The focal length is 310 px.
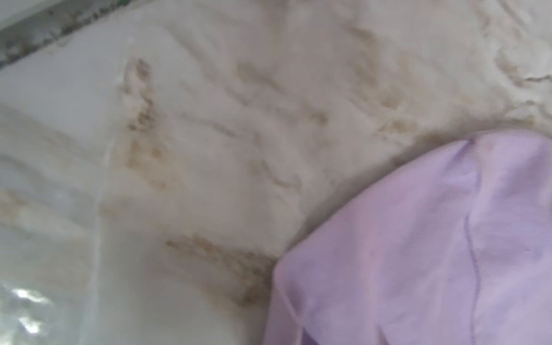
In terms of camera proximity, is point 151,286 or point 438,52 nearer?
point 151,286

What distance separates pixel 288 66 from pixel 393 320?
0.108 m

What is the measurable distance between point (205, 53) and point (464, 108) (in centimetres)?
12.3

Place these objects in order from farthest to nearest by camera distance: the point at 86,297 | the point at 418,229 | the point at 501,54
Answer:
the point at 501,54, the point at 418,229, the point at 86,297

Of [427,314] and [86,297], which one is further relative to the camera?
[427,314]

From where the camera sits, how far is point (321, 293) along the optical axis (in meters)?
0.118

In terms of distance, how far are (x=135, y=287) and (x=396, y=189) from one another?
10.3 centimetres

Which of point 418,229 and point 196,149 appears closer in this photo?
point 196,149

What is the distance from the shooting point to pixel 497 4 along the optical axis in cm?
15.5

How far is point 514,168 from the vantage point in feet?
0.484

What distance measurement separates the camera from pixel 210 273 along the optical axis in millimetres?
107

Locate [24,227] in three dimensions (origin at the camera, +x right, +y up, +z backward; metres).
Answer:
(-0.069, -0.014, -0.088)

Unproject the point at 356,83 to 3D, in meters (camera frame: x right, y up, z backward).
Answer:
(0.032, 0.032, -0.127)

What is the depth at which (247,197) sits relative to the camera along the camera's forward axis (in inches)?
4.38

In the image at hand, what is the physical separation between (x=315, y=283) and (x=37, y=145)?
0.317ft

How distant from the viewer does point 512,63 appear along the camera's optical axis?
0.532 feet

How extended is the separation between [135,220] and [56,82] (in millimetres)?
41

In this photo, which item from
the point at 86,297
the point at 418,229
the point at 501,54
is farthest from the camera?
the point at 501,54

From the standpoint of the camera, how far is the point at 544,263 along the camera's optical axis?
5.83 inches

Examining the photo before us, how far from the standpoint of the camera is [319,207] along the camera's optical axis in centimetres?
12.2

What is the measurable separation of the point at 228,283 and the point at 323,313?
0.130ft

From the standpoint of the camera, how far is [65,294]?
9.2cm

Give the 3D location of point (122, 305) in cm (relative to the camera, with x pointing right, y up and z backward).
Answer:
(-4.8, -3.9, -9.7)
